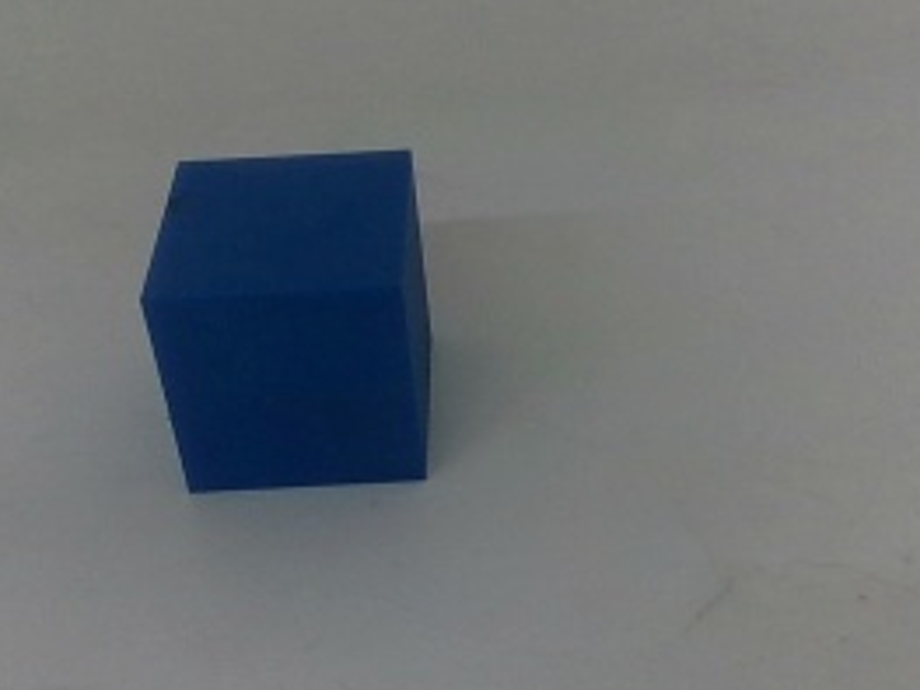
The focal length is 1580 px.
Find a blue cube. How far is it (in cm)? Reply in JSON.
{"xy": [285, 299], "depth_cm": 30.1}
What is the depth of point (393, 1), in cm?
51.8
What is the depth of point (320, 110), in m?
0.462
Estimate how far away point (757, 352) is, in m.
0.360
